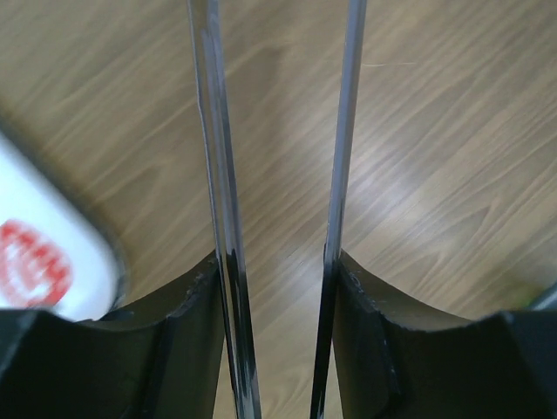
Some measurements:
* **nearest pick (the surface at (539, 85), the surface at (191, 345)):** surface at (191, 345)
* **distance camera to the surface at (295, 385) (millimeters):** 243
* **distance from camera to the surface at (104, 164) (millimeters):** 219
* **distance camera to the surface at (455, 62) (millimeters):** 216
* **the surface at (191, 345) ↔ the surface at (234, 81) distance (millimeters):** 173
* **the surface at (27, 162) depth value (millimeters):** 207
